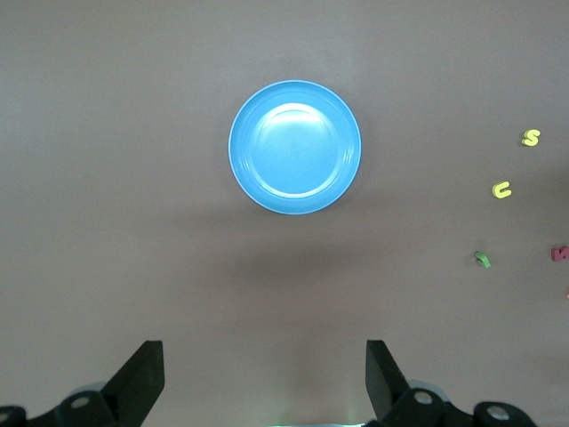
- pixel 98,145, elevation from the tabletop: 0.00m
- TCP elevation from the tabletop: 0.40m
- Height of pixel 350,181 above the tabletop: 0.02m
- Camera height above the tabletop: 0.55m
